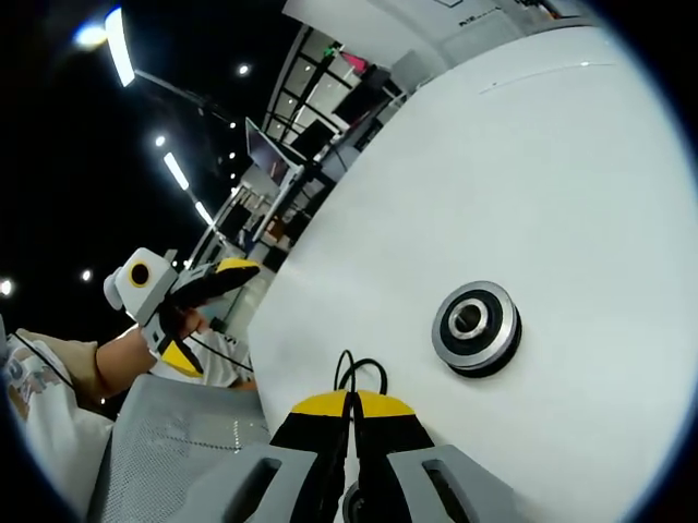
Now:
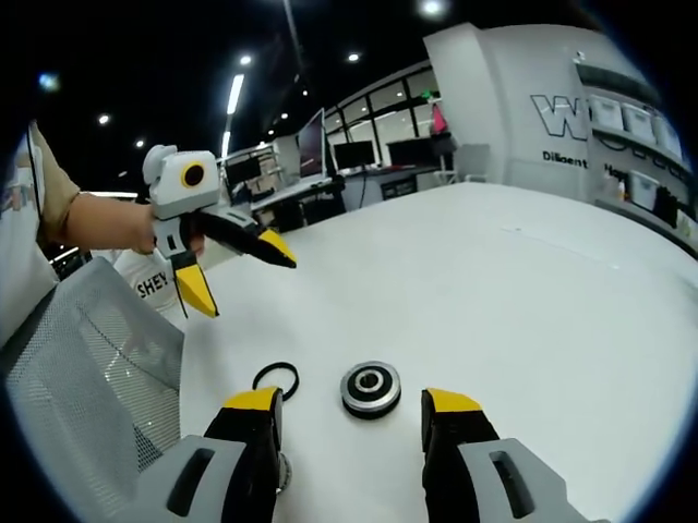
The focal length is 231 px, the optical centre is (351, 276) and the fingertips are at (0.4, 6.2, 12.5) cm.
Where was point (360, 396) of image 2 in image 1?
[468, 348]
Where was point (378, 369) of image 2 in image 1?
[473, 295]
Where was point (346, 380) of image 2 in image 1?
[437, 334]
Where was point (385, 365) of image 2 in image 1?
[478, 284]
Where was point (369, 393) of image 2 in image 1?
[476, 338]
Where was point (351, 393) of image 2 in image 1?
[454, 352]
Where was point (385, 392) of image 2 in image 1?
[498, 324]
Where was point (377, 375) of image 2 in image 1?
[476, 304]
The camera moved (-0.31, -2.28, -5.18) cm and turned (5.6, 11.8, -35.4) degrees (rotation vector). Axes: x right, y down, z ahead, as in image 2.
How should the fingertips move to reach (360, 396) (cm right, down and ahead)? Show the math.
Same point in image 1: (468, 348)
Lens distortion: too large to triangulate
Depth ≈ 13.8 cm
Right of the camera ≈ 0.6 cm
Down from the camera ≈ 7.9 cm
From the fingertips = (right, down, depth) - fingertips = (0.6, 7.9, 13.8) - (0.4, 6.2, 12.5) = (0.2, 1.7, 1.3) cm
If I closed now, would that point be between the fingertips? maybe
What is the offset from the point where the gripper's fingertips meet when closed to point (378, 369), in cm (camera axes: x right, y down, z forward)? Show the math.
Same point in image 1: (473, 295)
Lens distortion: small
With the camera's turn undone = (473, 295) rotated by (-5.6, -11.8, 35.4) degrees = (385, 365)
Parallax in x = 385 - 378 = 7 px, too small to triangulate
Depth ≈ 15.3 cm
Right of the camera ≈ 1.9 cm
Down from the camera ≈ 6.6 cm
From the fingertips = (right, down, depth) - fingertips = (1.9, 6.6, 15.3) - (0.4, 6.2, 12.5) = (1.5, 0.4, 2.8) cm
If I closed now, would that point be between the fingertips? no
